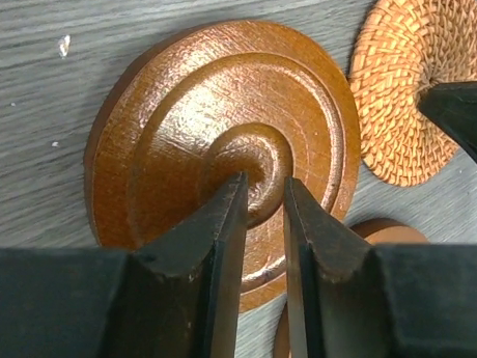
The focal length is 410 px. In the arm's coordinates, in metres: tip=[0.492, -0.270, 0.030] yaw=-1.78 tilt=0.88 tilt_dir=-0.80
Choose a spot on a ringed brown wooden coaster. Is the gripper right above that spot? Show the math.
Ringed brown wooden coaster: at (174, 144)
Spot straight below the gripper: (260, 181)
Error right in the picture ≈ -0.033 m
Error up in the picture ≈ 0.017 m
Picture right, in the arm's axes = (cos(yaw), sin(yaw)) = (cos(-1.78), sin(-1.78)) = (-0.208, -0.978)
Picture up, in the arm's axes = (-sin(yaw), cos(yaw)) = (0.978, -0.208)
Move = error right × picture right + error up × picture up = -0.033 × (-0.208, -0.978) + 0.017 × (0.978, -0.208) = (0.023, 0.029) m
New position = tip + move = (0.492, -0.270) + (0.023, 0.029) = (0.515, -0.241) m
Distance to move = √(0.023² + 0.029²) = 0.037 m
Lined up (within 0.02 m)? 0.037 ≥ 0.02, so no
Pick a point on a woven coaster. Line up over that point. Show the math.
Woven coaster: at (418, 72)
Spot straight below the gripper: (260, 181)
Error right in the picture ≈ 0.091 m
Error up in the picture ≈ 0.040 m
Picture right, in the arm's axes = (cos(yaw), sin(yaw)) = (cos(-1.78), sin(-1.78)) = (-0.208, -0.978)
Picture up, in the arm's axes = (-sin(yaw), cos(yaw)) = (0.978, -0.208)
Move = error right × picture right + error up × picture up = 0.091 × (-0.208, -0.978) + 0.040 × (0.978, -0.208) = (0.020, -0.097) m
New position = tip + move = (0.492, -0.270) + (0.020, -0.097) = (0.512, -0.367) m
Distance to move = √(0.020² + (-0.097)²) = 0.099 m
Lined up already (within 0.02 m)? 0.099 ≥ 0.02, so no
